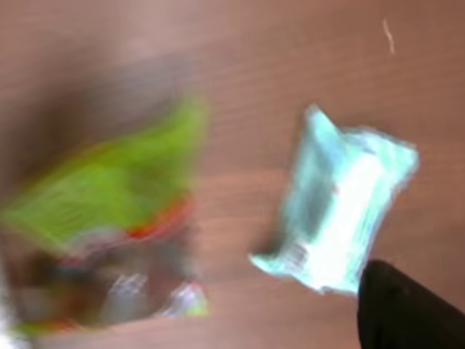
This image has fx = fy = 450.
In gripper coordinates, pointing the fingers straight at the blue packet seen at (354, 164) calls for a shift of 12.5 cm to the right and 8.5 cm down.
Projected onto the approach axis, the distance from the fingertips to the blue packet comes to 19.3 cm.
